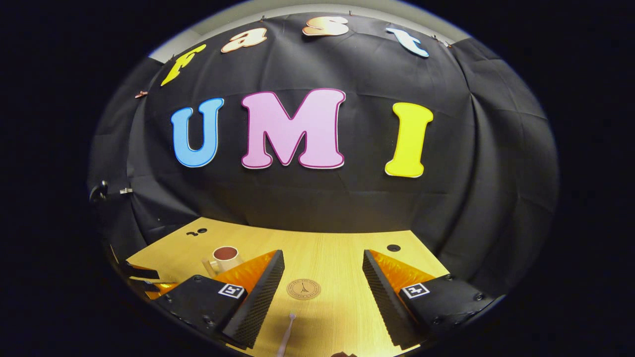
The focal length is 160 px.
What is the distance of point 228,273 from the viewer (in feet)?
0.289

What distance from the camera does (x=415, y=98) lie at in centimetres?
42.1

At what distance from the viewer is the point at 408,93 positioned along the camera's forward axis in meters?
0.419

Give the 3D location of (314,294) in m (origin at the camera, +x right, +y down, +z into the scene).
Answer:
(-0.010, 0.311, 0.303)

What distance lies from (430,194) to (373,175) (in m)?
0.272

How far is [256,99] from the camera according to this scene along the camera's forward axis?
0.448m

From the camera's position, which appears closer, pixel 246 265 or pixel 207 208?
pixel 246 265

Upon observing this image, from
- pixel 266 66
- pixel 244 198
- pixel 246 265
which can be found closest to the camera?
pixel 246 265

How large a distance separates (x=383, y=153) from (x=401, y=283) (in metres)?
0.491

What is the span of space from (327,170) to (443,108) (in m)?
0.556

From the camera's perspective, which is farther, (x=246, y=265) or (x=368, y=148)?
(x=368, y=148)

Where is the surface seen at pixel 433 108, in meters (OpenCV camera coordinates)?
(0.435, -0.318, 0.421)

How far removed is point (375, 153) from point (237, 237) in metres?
0.644

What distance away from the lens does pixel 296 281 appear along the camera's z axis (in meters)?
0.352

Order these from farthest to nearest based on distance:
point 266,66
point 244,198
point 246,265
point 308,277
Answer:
point 244,198 → point 266,66 → point 308,277 → point 246,265

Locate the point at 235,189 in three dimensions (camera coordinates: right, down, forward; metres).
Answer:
(-0.329, 0.028, 0.578)

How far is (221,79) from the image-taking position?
1.342 feet

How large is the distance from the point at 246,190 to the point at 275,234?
0.236 meters

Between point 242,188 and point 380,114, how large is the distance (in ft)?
1.936

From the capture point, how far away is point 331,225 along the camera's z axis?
619 mm

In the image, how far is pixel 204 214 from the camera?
2.173ft

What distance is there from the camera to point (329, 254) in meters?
0.489

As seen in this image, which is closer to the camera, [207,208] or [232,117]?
[232,117]
